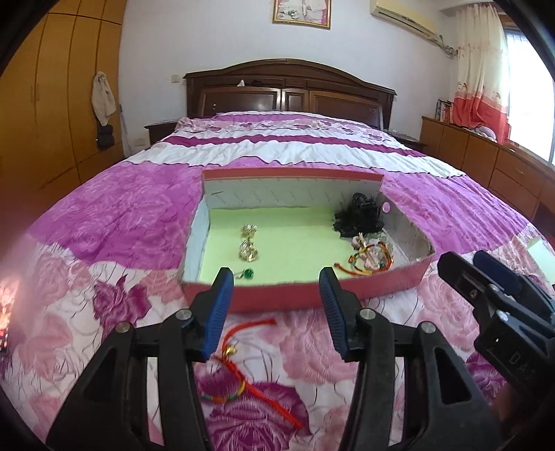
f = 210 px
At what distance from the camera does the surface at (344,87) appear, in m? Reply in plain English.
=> From the lens, the surface at (344,87) is about 1.669 m away.
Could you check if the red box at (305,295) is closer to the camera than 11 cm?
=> no
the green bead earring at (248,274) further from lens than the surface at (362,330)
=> yes
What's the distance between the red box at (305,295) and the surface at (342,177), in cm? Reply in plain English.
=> The actual distance between the red box at (305,295) and the surface at (342,177) is close to 18.8 cm.
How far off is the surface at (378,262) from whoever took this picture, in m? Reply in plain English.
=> Along the camera's viewing axis, the surface at (378,262) is 0.247 m out.
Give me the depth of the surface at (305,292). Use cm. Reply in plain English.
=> The surface at (305,292) is at a depth of 17.5 cm.
